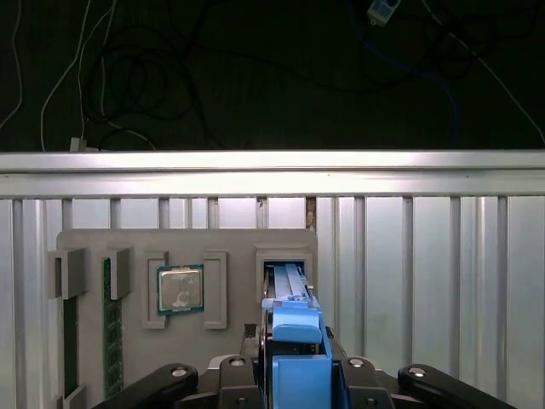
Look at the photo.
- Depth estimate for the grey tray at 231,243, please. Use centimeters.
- I'd say 26.7cm.
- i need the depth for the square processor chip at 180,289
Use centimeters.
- Maybe 25.5cm.
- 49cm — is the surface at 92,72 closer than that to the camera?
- no
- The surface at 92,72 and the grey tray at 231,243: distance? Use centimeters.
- Just about 111.3cm.
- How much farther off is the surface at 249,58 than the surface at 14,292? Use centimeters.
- 82.0cm farther.
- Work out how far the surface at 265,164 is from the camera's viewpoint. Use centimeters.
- The depth is 27.4cm.
